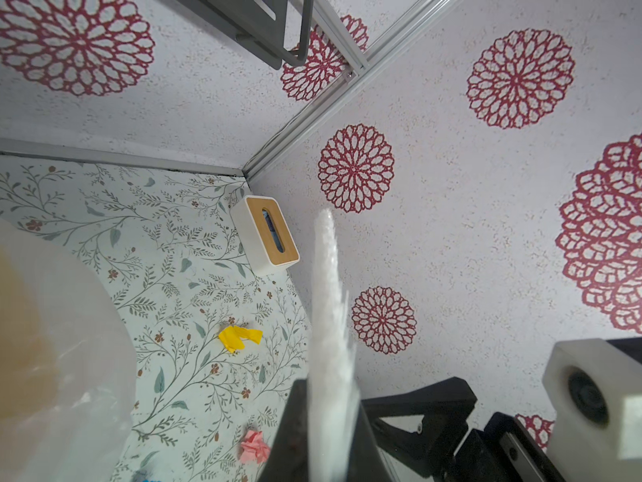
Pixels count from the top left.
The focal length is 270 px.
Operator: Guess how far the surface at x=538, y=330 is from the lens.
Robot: 21.5 in
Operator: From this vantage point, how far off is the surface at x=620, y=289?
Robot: 18.6 in
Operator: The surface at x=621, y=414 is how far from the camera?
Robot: 3.8 in
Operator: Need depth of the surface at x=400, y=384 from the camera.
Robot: 27.8 in
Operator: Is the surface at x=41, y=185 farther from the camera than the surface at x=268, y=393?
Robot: no
